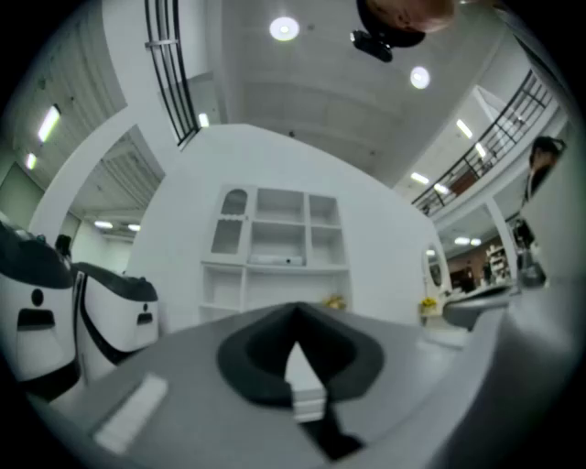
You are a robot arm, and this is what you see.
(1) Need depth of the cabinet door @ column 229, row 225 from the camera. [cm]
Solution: 88.5 centimeters
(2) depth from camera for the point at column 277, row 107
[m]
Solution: 3.387 meters
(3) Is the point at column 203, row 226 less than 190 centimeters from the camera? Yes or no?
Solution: yes
